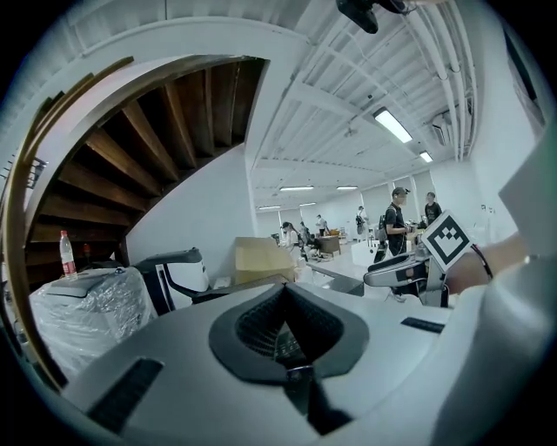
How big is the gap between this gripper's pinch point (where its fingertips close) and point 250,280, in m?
1.089

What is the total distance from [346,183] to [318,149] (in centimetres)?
278.3

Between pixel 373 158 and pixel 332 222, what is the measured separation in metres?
3.001

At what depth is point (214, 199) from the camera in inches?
63.04

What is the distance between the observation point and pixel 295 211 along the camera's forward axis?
233.86 inches

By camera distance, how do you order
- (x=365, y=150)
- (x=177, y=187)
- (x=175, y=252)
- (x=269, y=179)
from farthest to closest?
(x=269, y=179) → (x=365, y=150) → (x=177, y=187) → (x=175, y=252)

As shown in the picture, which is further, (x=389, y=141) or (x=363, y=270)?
(x=363, y=270)

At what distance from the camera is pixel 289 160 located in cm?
285.7

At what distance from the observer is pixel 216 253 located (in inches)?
61.71

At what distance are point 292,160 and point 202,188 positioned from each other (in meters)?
2.126

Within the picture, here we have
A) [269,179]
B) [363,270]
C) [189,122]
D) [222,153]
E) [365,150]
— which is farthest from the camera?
[269,179]

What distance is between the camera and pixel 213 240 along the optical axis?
1.569 meters

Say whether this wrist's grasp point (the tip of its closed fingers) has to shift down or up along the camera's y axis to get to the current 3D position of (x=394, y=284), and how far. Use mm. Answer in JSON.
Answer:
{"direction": "down", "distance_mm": 51}

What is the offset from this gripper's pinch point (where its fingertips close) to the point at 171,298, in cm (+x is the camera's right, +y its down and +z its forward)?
(-95.8, 62.8, 74.1)

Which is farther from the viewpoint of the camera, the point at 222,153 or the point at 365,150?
the point at 365,150

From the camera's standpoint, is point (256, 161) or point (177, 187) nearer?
point (177, 187)

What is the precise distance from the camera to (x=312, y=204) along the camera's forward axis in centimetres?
590.7

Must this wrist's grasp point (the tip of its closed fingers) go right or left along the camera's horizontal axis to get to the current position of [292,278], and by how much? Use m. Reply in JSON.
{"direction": "right", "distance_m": 0.118}

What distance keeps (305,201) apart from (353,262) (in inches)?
119.07

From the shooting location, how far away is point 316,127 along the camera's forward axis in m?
1.780

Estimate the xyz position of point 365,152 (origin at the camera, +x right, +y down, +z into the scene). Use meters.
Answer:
(2.097, -1.651, 2.651)

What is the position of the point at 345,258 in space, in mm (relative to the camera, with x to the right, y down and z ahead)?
(2297, 1311, 4184)

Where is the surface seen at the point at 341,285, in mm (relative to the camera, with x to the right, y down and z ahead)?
(576, 604, 1085)

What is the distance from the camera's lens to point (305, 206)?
19.855ft

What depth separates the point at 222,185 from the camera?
165.6 cm

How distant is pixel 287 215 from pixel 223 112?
195.13 inches

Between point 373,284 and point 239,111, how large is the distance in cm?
181.5
